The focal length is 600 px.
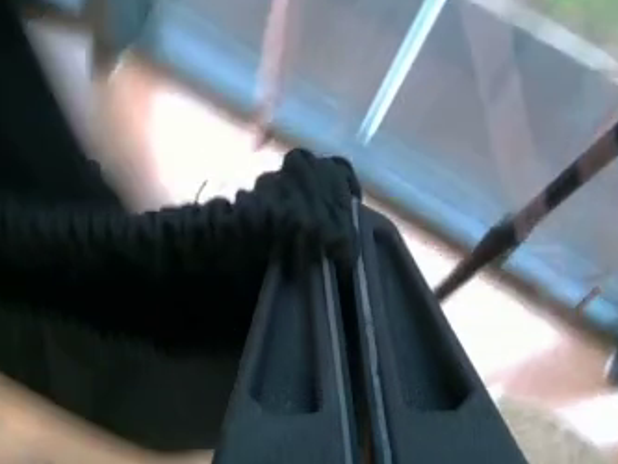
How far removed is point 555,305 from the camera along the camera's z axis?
4.526ft

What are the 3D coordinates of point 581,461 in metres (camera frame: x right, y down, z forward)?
(0.479, 0.403, 1.058)

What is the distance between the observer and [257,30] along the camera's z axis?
131.4cm

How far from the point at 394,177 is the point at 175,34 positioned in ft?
2.068

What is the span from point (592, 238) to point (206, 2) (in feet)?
3.200

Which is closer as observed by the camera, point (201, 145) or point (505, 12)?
point (505, 12)

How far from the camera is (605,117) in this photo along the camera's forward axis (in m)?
1.038

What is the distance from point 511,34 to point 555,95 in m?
0.140

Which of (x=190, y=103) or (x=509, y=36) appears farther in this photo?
(x=190, y=103)

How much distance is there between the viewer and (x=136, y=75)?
55.56 inches

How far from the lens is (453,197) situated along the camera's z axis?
1364 mm

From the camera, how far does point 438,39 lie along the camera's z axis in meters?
1.089

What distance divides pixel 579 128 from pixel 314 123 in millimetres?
562

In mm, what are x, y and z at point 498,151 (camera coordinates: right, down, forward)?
(374, -160, 1211)

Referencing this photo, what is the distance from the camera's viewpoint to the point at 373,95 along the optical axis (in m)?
1.286

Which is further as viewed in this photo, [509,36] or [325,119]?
[325,119]

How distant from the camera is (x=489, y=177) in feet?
4.303

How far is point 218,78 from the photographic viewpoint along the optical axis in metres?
1.427

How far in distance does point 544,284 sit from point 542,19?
634 millimetres

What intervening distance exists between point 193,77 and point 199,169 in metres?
0.237

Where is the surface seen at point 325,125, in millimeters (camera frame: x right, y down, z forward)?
(38, -244, 1391)
